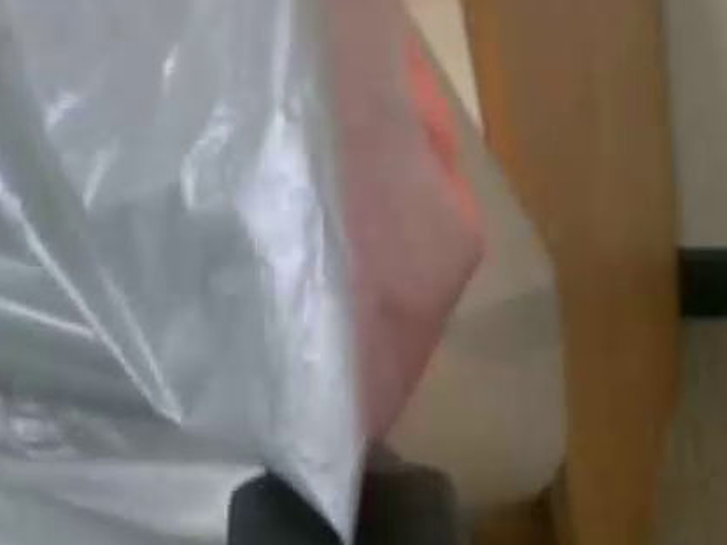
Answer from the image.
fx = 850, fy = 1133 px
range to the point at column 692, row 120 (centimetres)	74.8
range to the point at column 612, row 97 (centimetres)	58.2
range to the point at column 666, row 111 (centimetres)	74.5
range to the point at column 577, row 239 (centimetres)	52.1
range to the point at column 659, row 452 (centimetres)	73.1
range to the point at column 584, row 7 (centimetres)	51.6
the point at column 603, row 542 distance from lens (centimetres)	58.0
